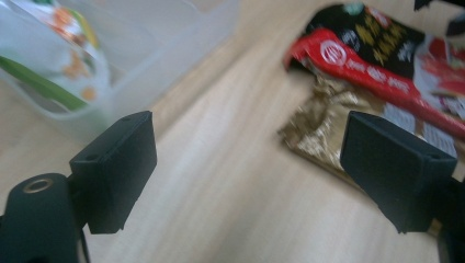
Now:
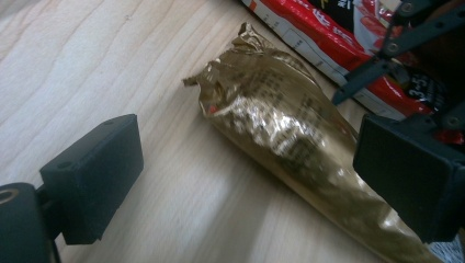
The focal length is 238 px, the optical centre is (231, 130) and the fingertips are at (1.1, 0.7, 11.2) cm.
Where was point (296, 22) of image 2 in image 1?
[355, 83]
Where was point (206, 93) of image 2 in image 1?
[291, 135]
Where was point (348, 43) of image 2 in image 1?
[403, 91]
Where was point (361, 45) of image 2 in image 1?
[418, 90]
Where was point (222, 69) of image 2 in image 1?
[301, 115]
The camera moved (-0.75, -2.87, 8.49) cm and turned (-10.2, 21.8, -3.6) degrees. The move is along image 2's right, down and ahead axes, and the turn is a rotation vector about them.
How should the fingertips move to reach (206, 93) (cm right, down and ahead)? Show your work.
Same point in image 1: (291, 135)
Lens distortion: too large to triangulate
Estimated depth ≈ 11.9 cm
Right of the camera = (x - centre x) × depth / focal length = (206 - 231) × 11.9 / 238 = -1.2 cm
Down from the camera = (y - centre y) × depth / focal length = (93 - 130) × 11.9 / 238 = -1.9 cm
From the fingertips = (right, down, depth) - fingertips = (-1.2, -1.9, 11.9) - (1.1, 0.7, 11.2) = (-2.3, -2.6, 0.7) cm
Between the fingers? no
